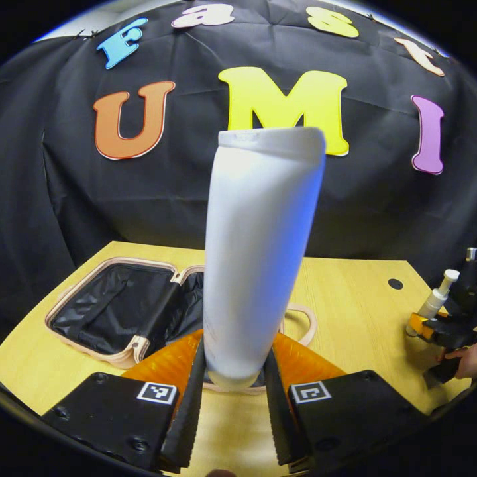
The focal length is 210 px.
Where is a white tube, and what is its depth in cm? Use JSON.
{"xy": [270, 159], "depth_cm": 5.9}
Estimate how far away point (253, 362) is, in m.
0.100
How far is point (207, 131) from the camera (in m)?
0.466
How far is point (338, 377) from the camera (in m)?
0.068
